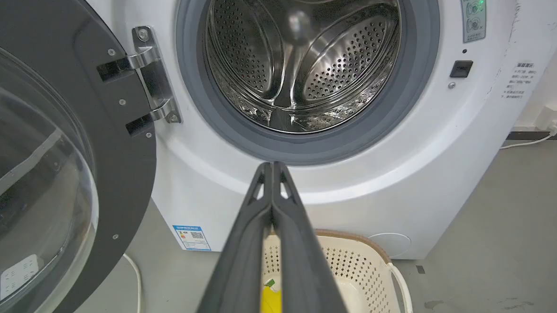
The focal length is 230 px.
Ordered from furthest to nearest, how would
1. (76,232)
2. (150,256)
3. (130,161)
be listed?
(150,256) → (130,161) → (76,232)

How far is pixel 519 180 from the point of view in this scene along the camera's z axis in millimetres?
768

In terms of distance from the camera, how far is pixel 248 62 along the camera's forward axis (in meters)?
0.421

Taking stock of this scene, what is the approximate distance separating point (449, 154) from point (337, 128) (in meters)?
0.187

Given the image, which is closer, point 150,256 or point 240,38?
point 240,38

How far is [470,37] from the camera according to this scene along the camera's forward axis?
0.288m

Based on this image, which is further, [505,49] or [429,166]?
[429,166]

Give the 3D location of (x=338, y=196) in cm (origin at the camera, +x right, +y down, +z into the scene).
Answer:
(11.7, 7.7, 44.6)

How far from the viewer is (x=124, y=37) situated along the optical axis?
32.3 centimetres

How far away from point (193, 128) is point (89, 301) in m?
0.557

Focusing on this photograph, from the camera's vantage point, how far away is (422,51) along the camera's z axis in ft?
0.986

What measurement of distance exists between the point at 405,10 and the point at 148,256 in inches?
30.98

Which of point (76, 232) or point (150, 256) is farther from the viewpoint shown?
point (150, 256)

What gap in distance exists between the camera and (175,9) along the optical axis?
0.306 meters

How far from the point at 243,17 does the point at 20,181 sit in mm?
361

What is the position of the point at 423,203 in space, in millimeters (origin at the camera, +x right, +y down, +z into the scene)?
(276, 90, 433)

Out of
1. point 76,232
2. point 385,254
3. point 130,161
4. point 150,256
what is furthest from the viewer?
point 150,256

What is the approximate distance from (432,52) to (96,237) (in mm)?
518

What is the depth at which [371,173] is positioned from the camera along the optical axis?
42.3 centimetres

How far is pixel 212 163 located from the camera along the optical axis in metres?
0.450

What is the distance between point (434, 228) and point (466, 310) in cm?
22.2

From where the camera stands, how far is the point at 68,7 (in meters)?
0.236

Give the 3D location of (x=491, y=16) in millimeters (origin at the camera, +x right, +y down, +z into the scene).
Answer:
(252, -167, 270)
